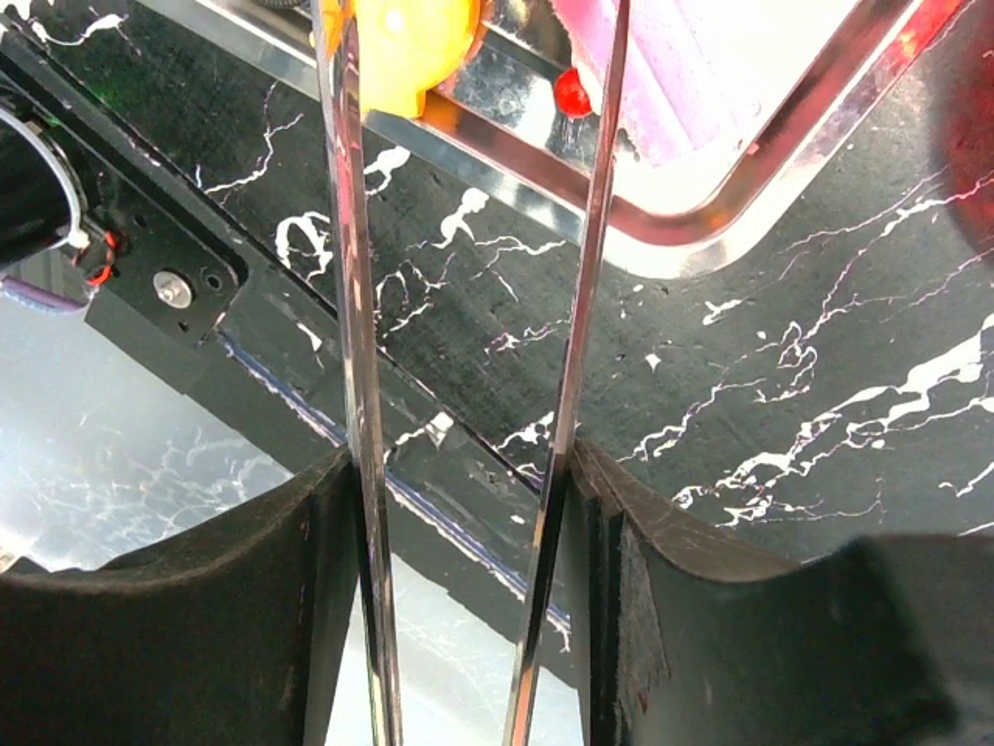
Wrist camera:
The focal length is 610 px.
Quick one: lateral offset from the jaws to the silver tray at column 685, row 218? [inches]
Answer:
I'd say 2.9 in to the right.
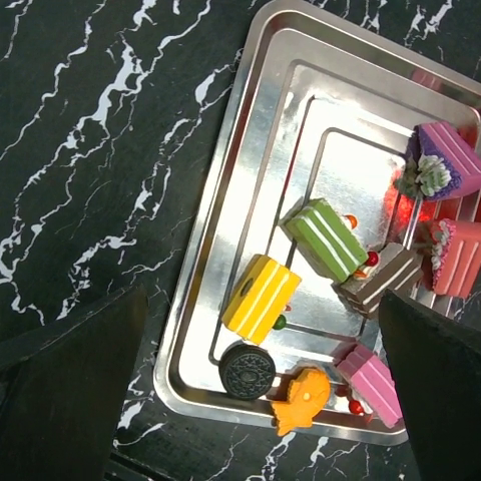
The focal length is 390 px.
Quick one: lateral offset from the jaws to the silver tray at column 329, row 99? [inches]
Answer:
I'd say 2.2 in to the right.
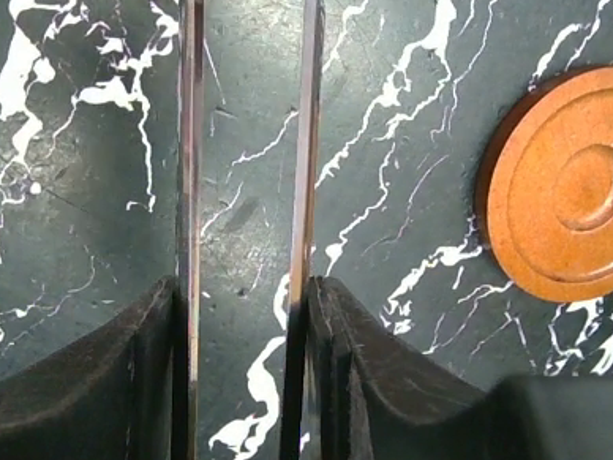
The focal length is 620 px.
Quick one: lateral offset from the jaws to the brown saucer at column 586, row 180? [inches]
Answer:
I'd say 6.0 in to the right.
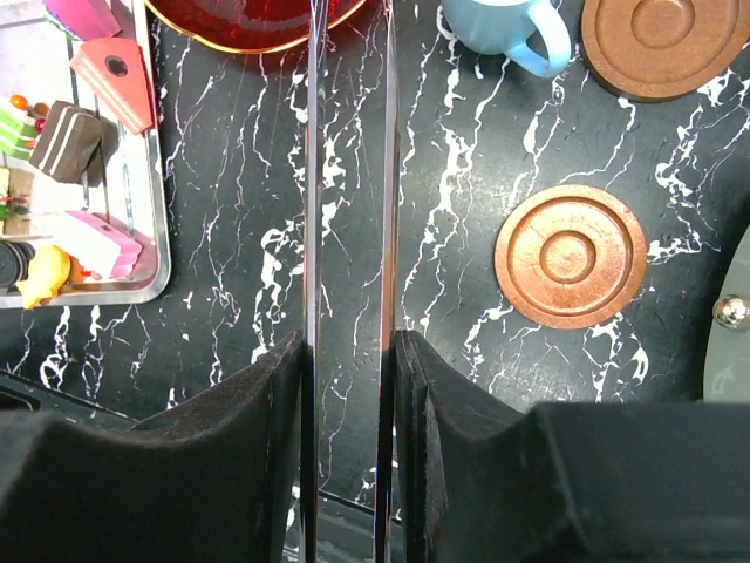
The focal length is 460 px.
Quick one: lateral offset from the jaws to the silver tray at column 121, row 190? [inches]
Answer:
I'd say 8.7 in to the left.
